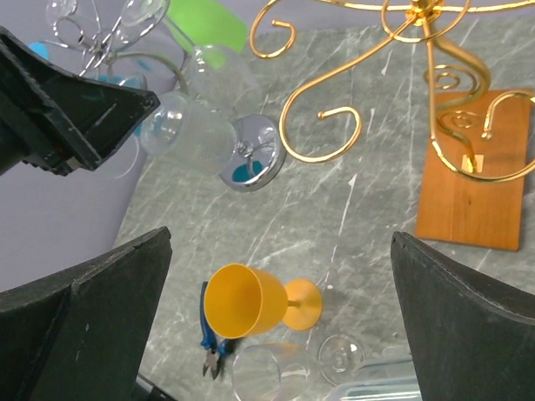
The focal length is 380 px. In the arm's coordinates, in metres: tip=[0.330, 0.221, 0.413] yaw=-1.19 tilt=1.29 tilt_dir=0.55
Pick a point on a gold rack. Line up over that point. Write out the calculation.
Gold rack: at (425, 9)
Going straight down, the gripper lands at: (449, 308)
Gap right in the picture ≈ 0.060 m (measured parallel to the ground, though from here the point appears left of the landing spot)
Gap up in the picture ≈ 0.159 m
Picture right, in the arm's axes = (cos(yaw), sin(yaw)) = (cos(-1.19), sin(-1.19)) = (0.372, -0.928)
Picture up, in the arm's axes = (-sin(yaw), cos(yaw)) = (0.928, 0.372)
Move = gap right · picture right + gap up · picture up = 0.060 · (0.372, -0.928) + 0.159 · (0.928, 0.372) = (0.170, 0.003) m
New position = tip + move = (0.330, 0.221) + (0.170, 0.003) = (0.500, 0.224) m
Length of the move = √(0.170² + 0.003²) = 0.170 m
Already lined up (within 0.02 m)? 0.170 ≥ 0.02, so no
